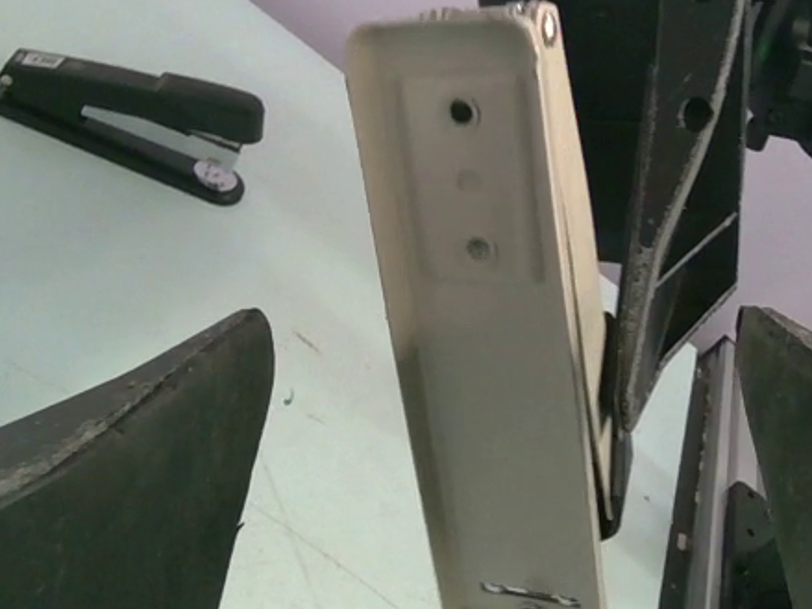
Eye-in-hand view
Operator: Sideways adjustment for the black stapler in mm? Number only. Count left as positive.
Robot: +208
Operator: Given the gripper's current pointing direction, how far ahead of the fingertips is the black stapler in mm? Number only.
Robot: 277
